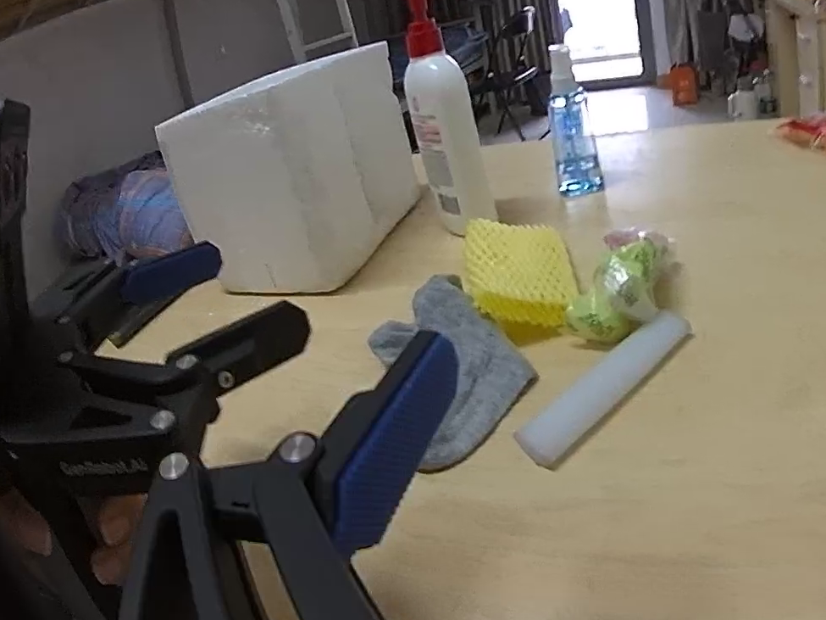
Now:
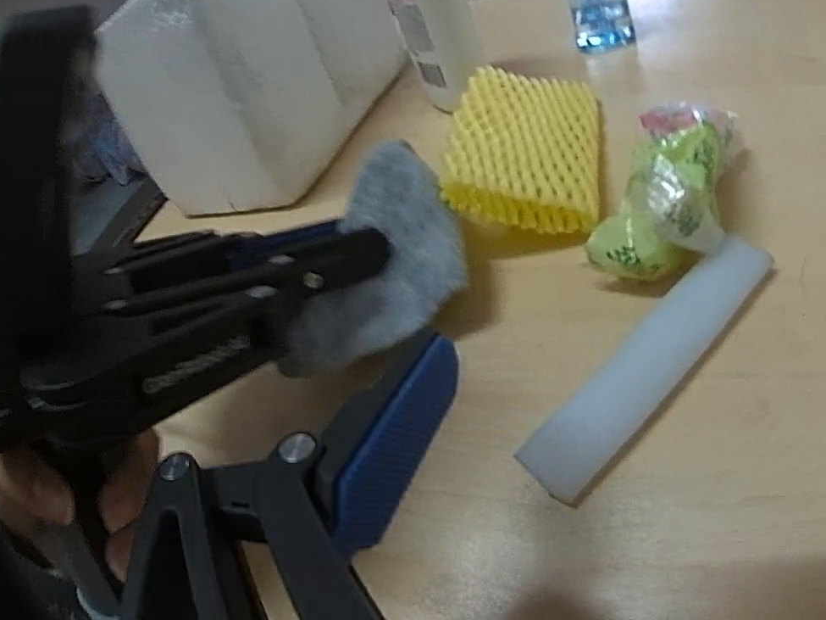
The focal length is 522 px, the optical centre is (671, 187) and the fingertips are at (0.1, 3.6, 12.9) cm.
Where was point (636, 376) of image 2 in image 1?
[596, 390]
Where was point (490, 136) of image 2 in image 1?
[499, 260]
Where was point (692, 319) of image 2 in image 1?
[634, 358]
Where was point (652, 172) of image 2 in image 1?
[608, 266]
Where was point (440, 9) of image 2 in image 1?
[459, 155]
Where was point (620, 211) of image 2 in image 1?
[588, 292]
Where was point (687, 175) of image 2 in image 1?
[631, 268]
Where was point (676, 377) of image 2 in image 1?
[623, 391]
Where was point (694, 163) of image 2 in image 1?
[635, 261]
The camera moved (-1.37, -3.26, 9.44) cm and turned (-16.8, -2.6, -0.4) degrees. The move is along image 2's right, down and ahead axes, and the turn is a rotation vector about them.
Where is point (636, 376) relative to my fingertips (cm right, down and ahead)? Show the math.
In image 1: (596, 390)
Lens distortion: small
Corrected for the turn = (596, 390) rotated by (16.8, 2.6, 0.4) degrees = (623, 227)
Disparity in y = 227 - 376 = -149 px
Pixels from centre = 227 - 187 = 40 px
Depth = (focal length * move down - pixels from centre * move ahead) / disparity = (522 * (-3.26) - 40 * 9.44) / (-149) = (-1701.72 - 377.6) / (-149) = -2079.32 / (-149) = 14.0 cm
Right of the camera: about -1.0 cm
Down from the camera: about 5.3 cm
From the fingertips = (right, down, depth) - fingertips = (-1.0, 5.3, 14.0) - (0.1, 3.6, 12.9) = (-1.1, 1.7, 1.1) cm
Would closing now pinch that exact spot? no
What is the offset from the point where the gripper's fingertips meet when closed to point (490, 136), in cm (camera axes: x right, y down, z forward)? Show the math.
In image 1: (499, 260)
Lens distortion: too large to triangulate
Depth: about 21.5 cm
Right of the camera: about -7.8 cm
Down from the camera: about -2.2 cm
From the fingertips = (right, down, depth) - fingertips = (-7.8, -2.2, 21.5) - (0.1, 3.6, 12.9) = (-7.9, -5.8, 8.6) cm
Would closing now pinch that exact spot? no
